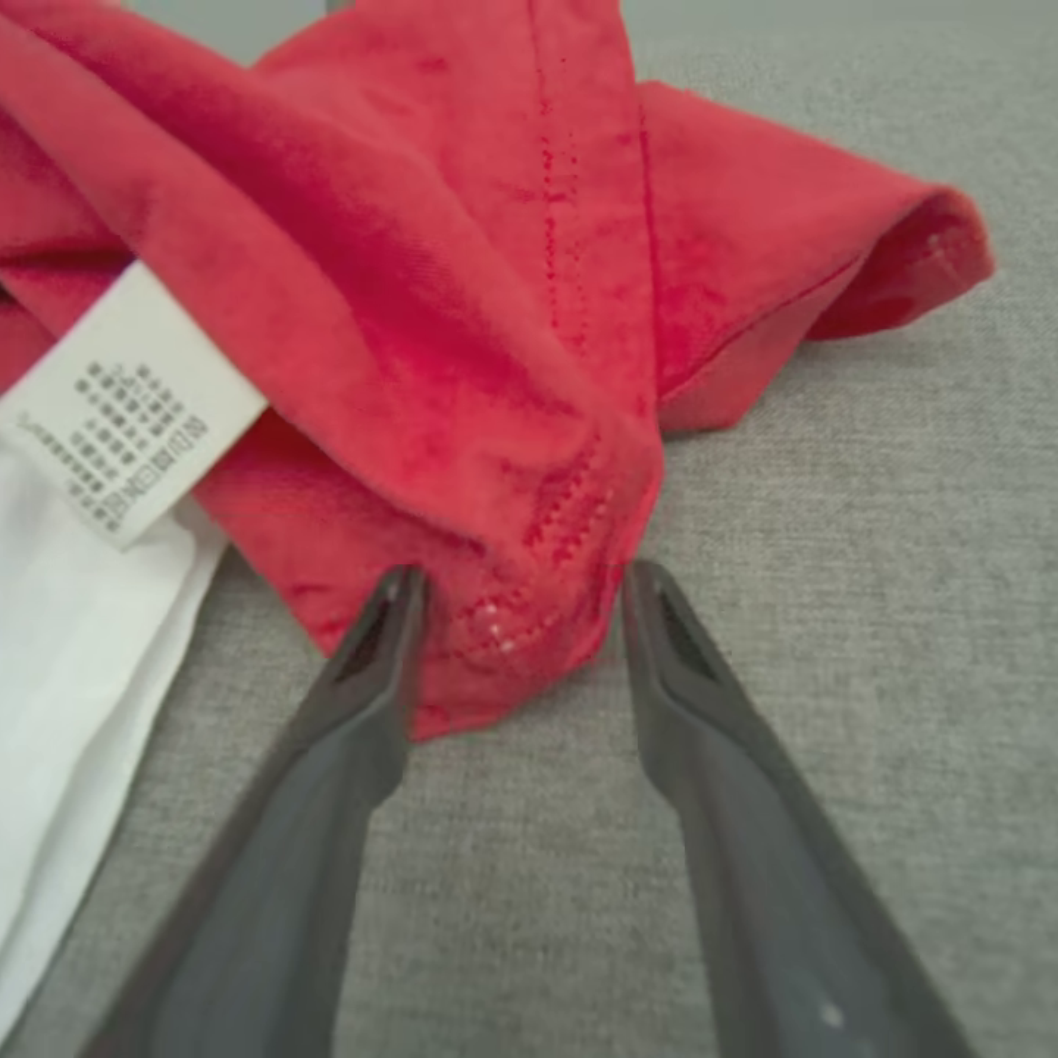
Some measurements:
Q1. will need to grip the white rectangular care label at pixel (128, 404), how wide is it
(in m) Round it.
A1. 0.03 metres wide.

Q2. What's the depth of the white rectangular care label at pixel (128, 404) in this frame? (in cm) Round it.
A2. About 10 centimetres from the camera.

